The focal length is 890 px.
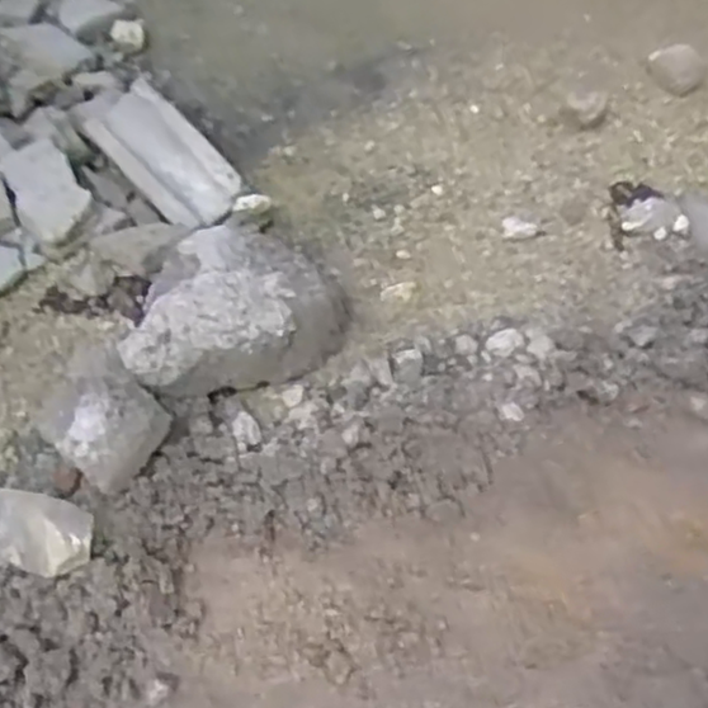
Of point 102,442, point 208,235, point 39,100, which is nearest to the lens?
point 102,442

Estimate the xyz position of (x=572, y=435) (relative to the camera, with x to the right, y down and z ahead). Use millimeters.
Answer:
(211, 79, 857)

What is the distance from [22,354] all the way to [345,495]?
391 mm

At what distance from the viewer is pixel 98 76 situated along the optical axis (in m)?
1.211

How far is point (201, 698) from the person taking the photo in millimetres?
740

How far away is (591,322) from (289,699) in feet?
1.599

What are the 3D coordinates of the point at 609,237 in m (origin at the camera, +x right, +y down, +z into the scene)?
(0.294, -0.134, 1.027)

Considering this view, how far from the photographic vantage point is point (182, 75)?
4.104 feet

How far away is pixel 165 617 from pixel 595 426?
1.427 feet

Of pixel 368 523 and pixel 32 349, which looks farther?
pixel 32 349

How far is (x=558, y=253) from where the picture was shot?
3.344 feet

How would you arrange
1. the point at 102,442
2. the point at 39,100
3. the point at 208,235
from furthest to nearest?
the point at 39,100 > the point at 208,235 > the point at 102,442

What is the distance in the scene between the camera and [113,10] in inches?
51.26

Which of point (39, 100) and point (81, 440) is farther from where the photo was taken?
point (39, 100)

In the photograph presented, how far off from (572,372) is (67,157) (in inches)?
25.29

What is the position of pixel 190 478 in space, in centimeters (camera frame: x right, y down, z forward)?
(-15.2, 11.7, 83.5)

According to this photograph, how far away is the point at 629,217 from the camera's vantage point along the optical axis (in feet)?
3.433

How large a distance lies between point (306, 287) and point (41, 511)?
32.7cm

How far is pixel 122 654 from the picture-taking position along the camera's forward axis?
751mm

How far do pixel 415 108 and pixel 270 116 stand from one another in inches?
7.66

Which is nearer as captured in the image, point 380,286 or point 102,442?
point 102,442

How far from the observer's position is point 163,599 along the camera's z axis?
0.749 m

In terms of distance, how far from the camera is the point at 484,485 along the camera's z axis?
2.744 ft
